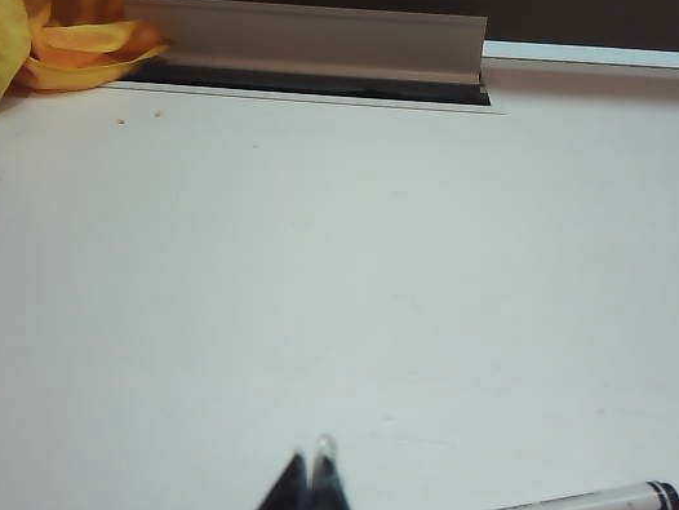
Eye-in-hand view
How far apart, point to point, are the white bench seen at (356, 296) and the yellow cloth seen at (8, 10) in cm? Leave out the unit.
40.4
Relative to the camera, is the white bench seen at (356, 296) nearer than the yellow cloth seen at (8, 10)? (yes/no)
Yes
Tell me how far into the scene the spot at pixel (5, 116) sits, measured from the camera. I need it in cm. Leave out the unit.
49.4
